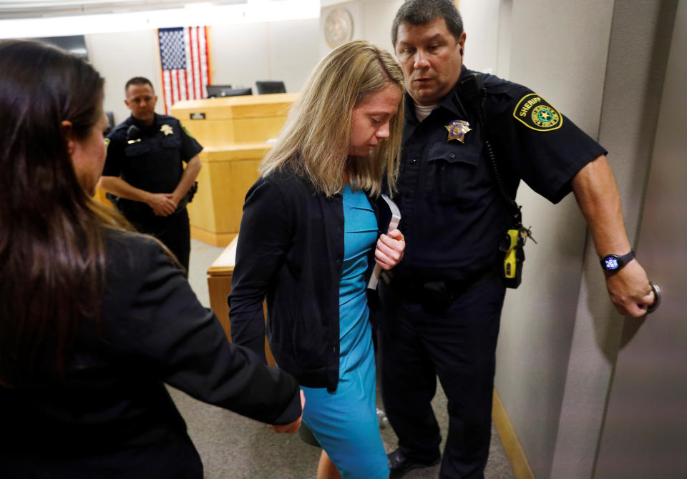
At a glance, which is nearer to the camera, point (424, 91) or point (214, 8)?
point (424, 91)

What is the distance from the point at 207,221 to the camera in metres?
4.98

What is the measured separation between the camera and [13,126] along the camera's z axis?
0.57 meters

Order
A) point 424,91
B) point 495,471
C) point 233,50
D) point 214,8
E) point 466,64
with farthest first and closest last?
1. point 233,50
2. point 214,8
3. point 466,64
4. point 495,471
5. point 424,91

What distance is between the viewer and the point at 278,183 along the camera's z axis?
3.51ft

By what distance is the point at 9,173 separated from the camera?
0.57m

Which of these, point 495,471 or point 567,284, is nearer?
point 567,284

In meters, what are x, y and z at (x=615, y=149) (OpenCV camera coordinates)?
(0.69, -0.23, 1.22)

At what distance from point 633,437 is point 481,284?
1.77ft

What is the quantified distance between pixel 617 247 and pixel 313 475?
1.41 m

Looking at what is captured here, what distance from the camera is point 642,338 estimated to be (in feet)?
3.74

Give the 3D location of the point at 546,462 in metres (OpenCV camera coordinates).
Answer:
(0.68, 0.75, 1.60)

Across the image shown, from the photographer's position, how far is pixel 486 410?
1516 millimetres

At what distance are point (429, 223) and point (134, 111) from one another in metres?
2.12

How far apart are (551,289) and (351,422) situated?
32.9 inches

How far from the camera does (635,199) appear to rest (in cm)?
118

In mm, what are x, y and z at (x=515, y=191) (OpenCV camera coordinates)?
(518, -143, 1434)

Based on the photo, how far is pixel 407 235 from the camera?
146 cm

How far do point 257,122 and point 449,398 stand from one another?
3.99 metres

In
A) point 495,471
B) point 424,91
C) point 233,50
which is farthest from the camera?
point 233,50

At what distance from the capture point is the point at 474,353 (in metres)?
1.47

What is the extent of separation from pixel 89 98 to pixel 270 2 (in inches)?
170

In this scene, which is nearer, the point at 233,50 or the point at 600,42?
the point at 600,42
